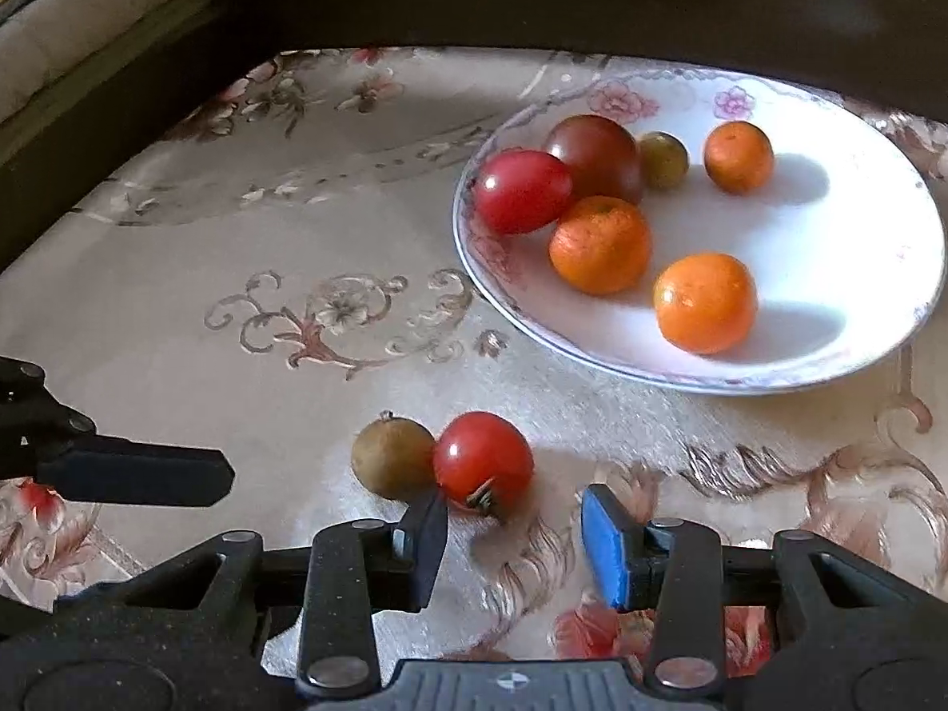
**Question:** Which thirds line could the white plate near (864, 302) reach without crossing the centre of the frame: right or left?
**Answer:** right

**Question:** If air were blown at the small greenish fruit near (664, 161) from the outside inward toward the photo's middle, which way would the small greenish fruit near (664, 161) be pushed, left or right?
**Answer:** left

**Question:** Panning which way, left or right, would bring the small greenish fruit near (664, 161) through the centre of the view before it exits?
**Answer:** right

